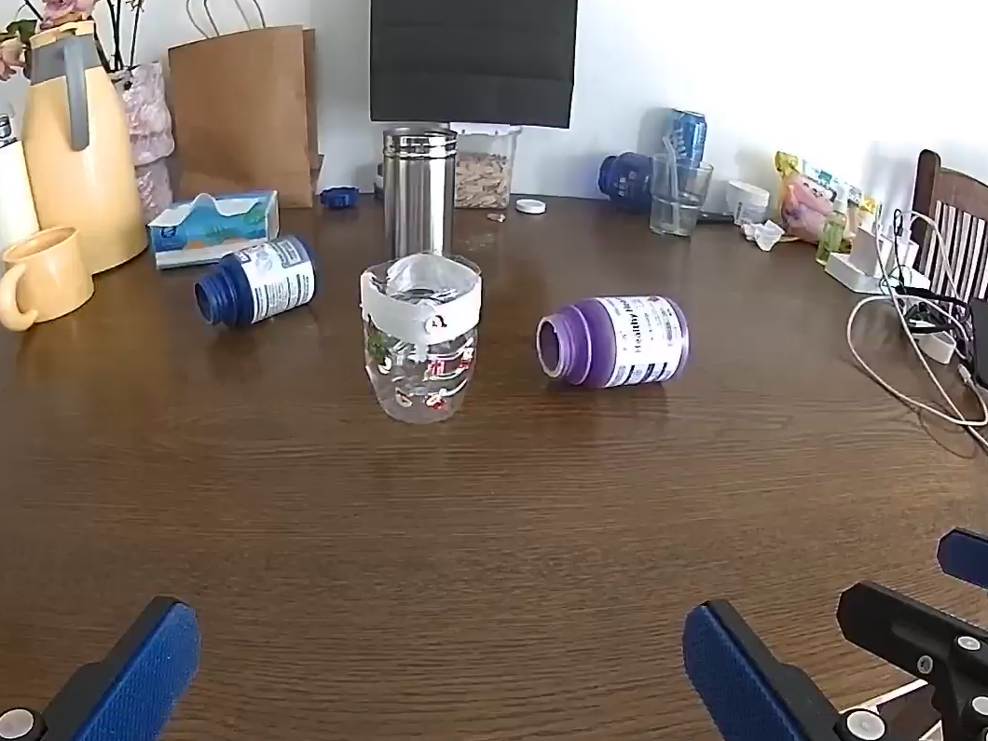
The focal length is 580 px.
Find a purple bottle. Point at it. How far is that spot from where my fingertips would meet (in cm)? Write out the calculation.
Where the fingertips would meet: pixel (437, 588), depth ≈ 13.1 cm
Purple bottle: pixel (616, 338), depth ≈ 35.7 cm
Forward = object depth − fingertip depth = 35.7 − 13.1 = 22.6 cm
Right of the fingertips ≈ 11.5 cm
Down from the fingertips ≈ -10.0 cm
Distance = √(forward² + right² + down²) = √(22.6² + 11.5² + (-10.0)²) = 27.3 cm
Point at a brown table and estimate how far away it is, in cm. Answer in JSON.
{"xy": [404, 550], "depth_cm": 28.6}
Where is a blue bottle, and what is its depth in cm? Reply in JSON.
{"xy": [258, 280], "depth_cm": 42.2}
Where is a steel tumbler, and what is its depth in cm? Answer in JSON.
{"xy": [419, 192], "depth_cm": 43.9}
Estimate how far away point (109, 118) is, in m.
0.480
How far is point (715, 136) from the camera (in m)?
0.725
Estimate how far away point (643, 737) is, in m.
0.207
